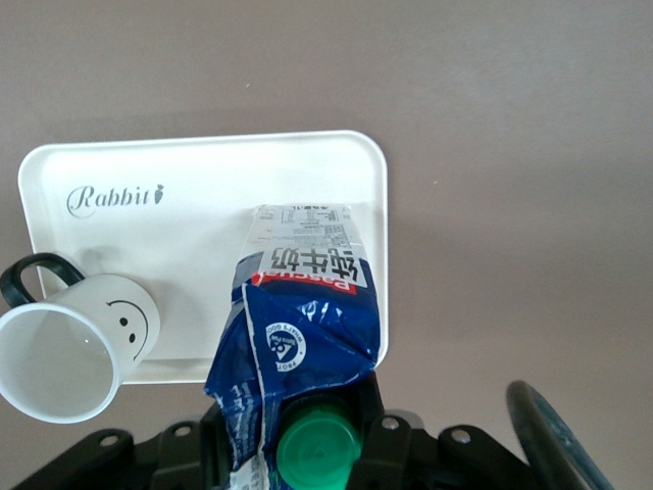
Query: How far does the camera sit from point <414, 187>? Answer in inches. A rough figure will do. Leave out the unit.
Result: 13
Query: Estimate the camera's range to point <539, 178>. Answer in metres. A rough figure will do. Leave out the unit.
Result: 0.33
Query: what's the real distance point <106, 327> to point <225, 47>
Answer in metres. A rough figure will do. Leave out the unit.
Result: 0.23
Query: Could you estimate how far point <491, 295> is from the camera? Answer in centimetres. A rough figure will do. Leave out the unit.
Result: 36
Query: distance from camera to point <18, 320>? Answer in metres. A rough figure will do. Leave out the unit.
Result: 0.28
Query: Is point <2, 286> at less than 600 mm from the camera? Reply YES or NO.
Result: YES
